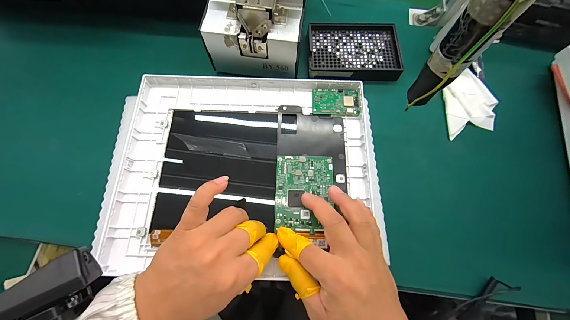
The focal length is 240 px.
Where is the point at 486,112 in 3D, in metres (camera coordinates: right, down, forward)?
(0.296, -0.070, 0.350)

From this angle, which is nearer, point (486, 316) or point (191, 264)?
point (191, 264)

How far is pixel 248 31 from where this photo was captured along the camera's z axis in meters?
0.294

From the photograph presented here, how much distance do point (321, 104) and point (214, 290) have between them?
0.254 m

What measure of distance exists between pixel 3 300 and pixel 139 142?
19.5 centimetres

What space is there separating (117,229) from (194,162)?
5.544 ft

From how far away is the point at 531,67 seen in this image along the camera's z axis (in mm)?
386

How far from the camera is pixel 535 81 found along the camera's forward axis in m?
0.379

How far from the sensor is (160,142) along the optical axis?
31.5cm

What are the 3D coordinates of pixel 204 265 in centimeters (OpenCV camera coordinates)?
(-6.3, 8.3, 18.9)

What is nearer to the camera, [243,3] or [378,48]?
[243,3]

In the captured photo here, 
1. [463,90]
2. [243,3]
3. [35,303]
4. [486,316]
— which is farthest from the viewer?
[486,316]

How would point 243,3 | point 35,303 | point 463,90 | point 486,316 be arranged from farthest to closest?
point 486,316 > point 463,90 > point 243,3 > point 35,303

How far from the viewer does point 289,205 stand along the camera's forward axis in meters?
0.283

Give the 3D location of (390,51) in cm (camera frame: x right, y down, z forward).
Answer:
(16.3, -16.9, 37.0)

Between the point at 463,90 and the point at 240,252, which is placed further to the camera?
the point at 463,90

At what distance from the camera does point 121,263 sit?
0.915 ft

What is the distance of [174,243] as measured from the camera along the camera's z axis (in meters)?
0.204

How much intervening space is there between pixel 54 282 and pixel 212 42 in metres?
0.286

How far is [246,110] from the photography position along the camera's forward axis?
0.330 metres

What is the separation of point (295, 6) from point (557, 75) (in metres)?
0.389

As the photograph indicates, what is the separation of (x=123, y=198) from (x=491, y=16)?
0.391 m

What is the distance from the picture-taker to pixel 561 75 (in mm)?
340
